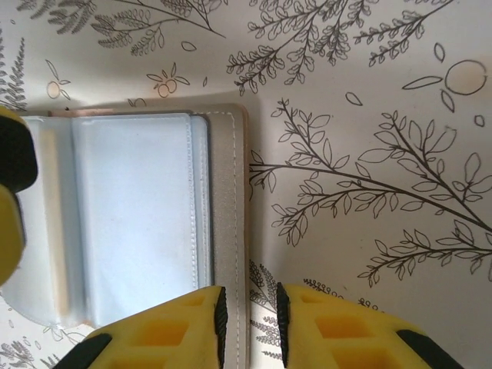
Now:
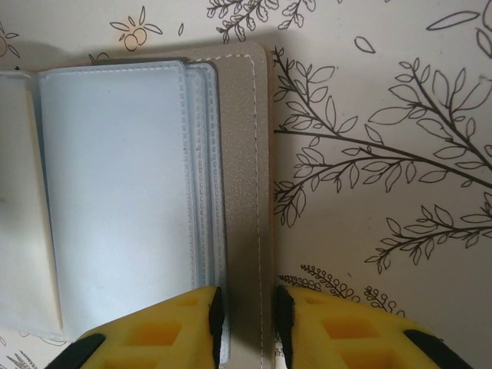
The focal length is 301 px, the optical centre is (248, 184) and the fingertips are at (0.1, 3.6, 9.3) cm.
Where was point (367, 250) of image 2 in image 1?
[359, 267]
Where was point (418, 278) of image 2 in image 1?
[403, 292]
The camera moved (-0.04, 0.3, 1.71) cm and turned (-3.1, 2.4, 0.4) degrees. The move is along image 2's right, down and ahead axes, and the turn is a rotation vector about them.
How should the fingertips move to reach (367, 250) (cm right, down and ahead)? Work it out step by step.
In image 1: (359, 267)
Lens distortion: small
With the camera's turn undone = (359, 267) rotated by (3.1, -2.4, -0.4) degrees = (344, 248)
Shift in x = 344 - 367 = -23 px
Pixels from centre = 344 - 248 = 96 px
Depth = (focal length × move right - pixels from centre × move ahead) / shift = (301 × (-0.04) - 96 × 1.71) / (-23) = (-12.04 - 164.16) / (-23) = -176.2 / (-23) = 7.7 cm
Right of the camera = (x - centre x) × depth / focal length = (367 - 248) × 7.7 / 301 = 3.0 cm
Down from the camera = (y - centre y) × depth / focal length = (250 - 184) × 7.7 / 301 = 1.7 cm
From the fingertips = (right, down, depth) - fingertips = (3.0, 1.7, 7.7) - (0.1, 3.6, 9.3) = (2.9, -1.9, -1.6) cm
Between the fingers? no
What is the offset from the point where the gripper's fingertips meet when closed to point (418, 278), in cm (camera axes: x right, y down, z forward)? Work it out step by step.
In image 1: (403, 292)
Lens distortion: small
With the camera's turn undone = (403, 292) rotated by (3.1, -2.4, -0.4) degrees = (386, 271)
Shift in x = 386 - 418 = -32 px
Pixels from centre = 386 - 248 = 138 px
Depth = (focal length × move right - pixels from centre × move ahead) / shift = (301 × (-0.04) - 138 × 1.71) / (-32) = (-12.04 - 235.98) / (-32) = -248.02 / (-32) = 7.8 cm
Right of the camera = (x - centre x) × depth / focal length = (418 - 248) × 7.8 / 301 = 4.4 cm
Down from the camera = (y - centre y) × depth / focal length = (278 - 184) × 7.8 / 301 = 2.4 cm
From the fingertips = (right, down, depth) - fingertips = (4.4, 2.4, 7.8) - (0.1, 3.6, 9.3) = (4.3, -1.2, -1.5) cm
Between the fingers? maybe
